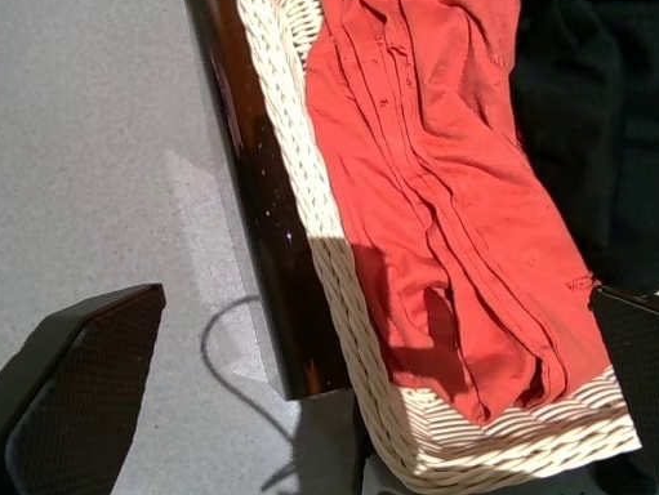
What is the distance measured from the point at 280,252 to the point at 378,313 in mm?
70

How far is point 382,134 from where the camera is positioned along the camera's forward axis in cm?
28.4

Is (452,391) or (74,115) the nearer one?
(452,391)

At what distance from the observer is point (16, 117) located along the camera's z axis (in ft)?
2.277

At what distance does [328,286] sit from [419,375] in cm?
7.0

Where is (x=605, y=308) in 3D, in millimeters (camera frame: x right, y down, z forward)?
(52, 12, 95)

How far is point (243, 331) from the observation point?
2.085ft

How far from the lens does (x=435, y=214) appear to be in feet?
0.892

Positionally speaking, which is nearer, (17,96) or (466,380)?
(466,380)

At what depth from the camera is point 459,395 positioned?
0.814 ft

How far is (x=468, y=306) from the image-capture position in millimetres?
261

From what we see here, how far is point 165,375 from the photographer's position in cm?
62.6

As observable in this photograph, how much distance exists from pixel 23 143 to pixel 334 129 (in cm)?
58.8

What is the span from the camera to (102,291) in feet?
2.122

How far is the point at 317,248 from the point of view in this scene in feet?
0.783

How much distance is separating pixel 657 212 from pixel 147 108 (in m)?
0.624

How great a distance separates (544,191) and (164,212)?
0.516 m

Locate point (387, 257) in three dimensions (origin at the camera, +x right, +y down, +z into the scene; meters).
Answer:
(0.031, 0.005, 0.273)

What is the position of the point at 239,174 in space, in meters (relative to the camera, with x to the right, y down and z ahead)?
(-0.055, -0.044, 0.308)

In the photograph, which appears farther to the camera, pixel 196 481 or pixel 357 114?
pixel 196 481

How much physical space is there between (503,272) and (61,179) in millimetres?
624
